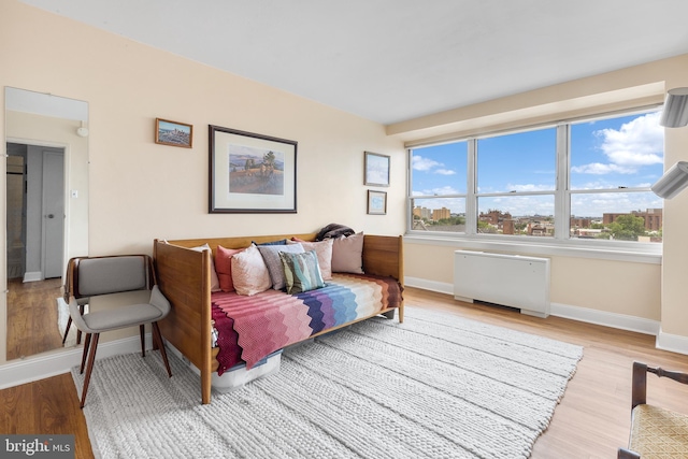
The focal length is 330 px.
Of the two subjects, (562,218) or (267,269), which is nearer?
(267,269)

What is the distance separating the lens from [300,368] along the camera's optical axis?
90.6 inches

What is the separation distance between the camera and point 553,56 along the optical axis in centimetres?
262

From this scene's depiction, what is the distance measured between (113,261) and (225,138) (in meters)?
1.36

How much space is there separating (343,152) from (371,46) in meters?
1.69

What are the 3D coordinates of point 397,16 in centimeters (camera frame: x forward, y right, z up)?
(213, 35, 139)

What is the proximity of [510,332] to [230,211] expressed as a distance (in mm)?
2815

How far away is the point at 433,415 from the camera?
5.81 feet

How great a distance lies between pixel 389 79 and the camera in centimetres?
311

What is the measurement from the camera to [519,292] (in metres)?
3.61

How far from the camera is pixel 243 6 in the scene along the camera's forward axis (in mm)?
2037

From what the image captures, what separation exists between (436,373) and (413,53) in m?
2.42

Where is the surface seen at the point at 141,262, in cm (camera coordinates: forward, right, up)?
(247, -153, -25)

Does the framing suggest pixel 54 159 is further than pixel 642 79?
No

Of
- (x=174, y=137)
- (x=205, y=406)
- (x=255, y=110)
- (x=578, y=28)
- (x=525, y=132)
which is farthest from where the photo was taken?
(x=525, y=132)

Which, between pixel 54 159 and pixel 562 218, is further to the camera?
pixel 562 218

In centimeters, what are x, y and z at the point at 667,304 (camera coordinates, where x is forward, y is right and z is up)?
(271, 269, -63)

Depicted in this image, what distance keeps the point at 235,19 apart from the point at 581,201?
378 centimetres

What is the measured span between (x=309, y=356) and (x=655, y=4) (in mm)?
3222

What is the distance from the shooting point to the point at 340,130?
4070 millimetres

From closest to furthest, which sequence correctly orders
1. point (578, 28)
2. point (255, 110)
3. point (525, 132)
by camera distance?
point (578, 28), point (255, 110), point (525, 132)

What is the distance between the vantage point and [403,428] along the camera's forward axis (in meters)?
1.67

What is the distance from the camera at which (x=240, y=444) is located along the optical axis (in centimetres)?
155
